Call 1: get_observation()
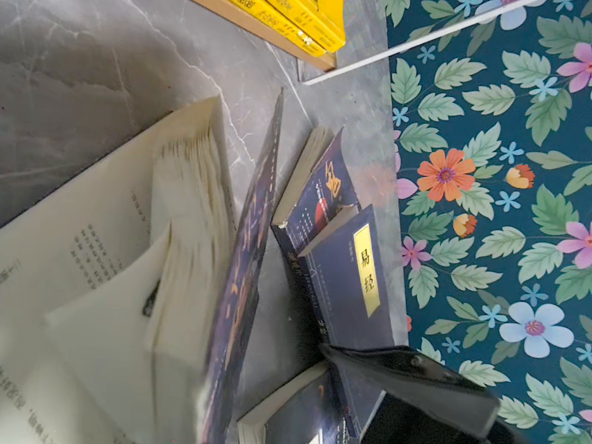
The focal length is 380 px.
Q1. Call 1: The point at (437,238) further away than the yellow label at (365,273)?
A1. Yes.

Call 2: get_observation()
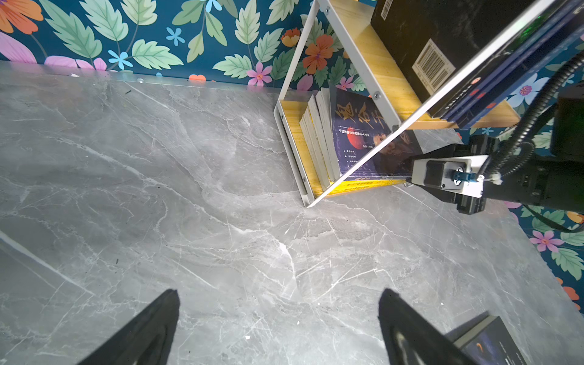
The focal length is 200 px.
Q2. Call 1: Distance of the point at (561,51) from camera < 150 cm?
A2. Yes.

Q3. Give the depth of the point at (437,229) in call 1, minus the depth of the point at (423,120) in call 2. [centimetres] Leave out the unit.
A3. 62

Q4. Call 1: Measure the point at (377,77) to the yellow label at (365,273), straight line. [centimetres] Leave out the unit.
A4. 37

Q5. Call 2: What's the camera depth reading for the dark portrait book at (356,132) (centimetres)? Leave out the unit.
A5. 33

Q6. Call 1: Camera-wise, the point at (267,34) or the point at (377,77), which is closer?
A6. point at (267,34)

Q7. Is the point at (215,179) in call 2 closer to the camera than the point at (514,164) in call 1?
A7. Yes.

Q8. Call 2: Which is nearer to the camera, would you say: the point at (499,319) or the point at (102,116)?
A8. point at (102,116)

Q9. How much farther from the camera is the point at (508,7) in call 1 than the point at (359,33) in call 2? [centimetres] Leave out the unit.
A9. 11

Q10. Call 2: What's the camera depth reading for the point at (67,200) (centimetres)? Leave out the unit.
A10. 25

